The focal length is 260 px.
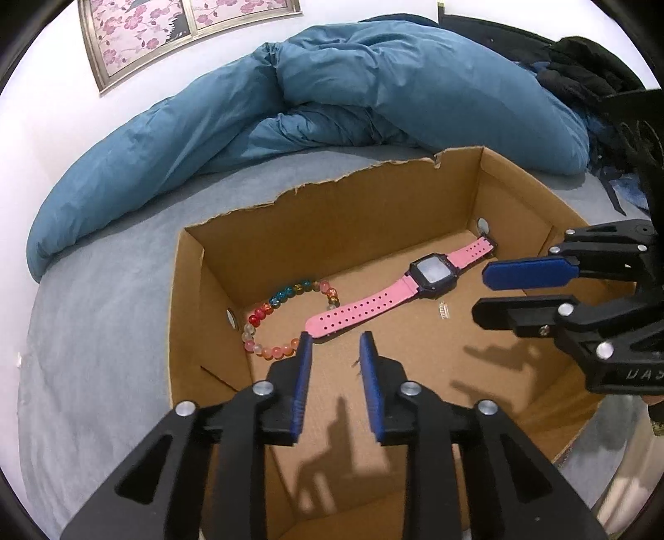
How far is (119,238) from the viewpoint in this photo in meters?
0.38

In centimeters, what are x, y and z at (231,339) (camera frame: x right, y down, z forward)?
(-8.1, 4.7, 19.0)

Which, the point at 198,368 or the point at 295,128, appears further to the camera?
the point at 295,128

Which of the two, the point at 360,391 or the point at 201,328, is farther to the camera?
the point at 360,391

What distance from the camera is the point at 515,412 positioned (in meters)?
0.15

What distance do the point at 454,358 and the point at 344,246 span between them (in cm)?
14.0

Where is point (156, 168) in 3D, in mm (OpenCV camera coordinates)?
(-325, -208, 357)

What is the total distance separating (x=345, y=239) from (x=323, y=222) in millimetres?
31

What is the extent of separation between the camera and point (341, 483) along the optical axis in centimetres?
14.1

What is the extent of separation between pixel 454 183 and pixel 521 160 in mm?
278

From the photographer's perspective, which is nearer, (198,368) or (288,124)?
(198,368)

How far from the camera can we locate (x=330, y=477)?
0.476ft

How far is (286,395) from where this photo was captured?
7.6cm

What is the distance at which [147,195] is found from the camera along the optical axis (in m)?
0.39

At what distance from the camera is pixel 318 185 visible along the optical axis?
18.2 centimetres

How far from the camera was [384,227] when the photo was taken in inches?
9.25

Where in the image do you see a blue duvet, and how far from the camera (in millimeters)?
[332,91], 343 millimeters

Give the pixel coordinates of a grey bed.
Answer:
[103, 315]

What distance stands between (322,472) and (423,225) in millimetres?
245
